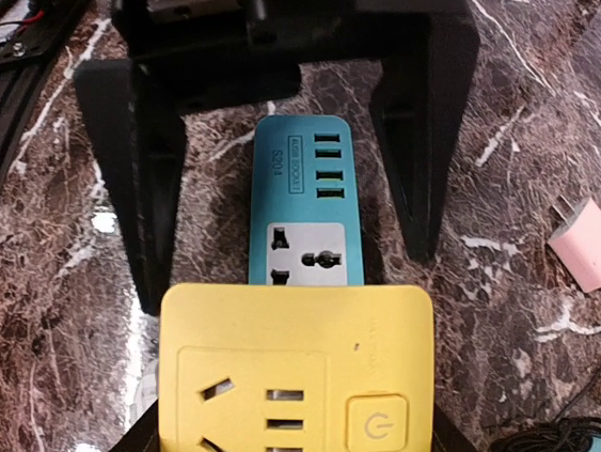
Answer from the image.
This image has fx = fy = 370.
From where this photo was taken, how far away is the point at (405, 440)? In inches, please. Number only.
2.6
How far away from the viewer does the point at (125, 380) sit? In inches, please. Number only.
6.2
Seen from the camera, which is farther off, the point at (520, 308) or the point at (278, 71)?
point at (520, 308)
